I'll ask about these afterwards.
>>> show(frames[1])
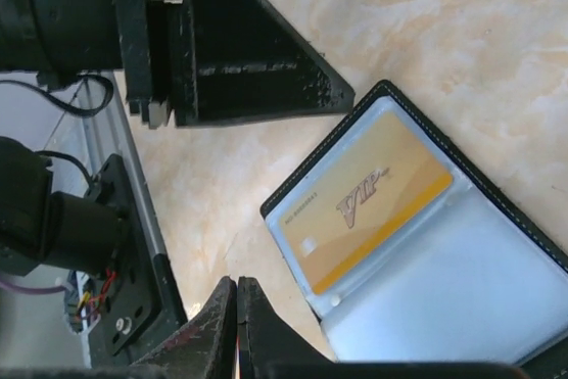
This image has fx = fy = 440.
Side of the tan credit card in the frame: right.
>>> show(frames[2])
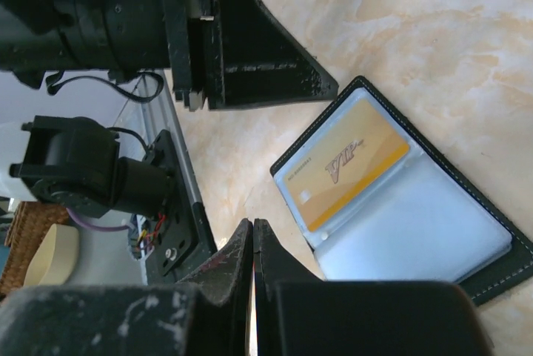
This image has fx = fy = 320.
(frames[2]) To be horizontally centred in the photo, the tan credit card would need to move left.
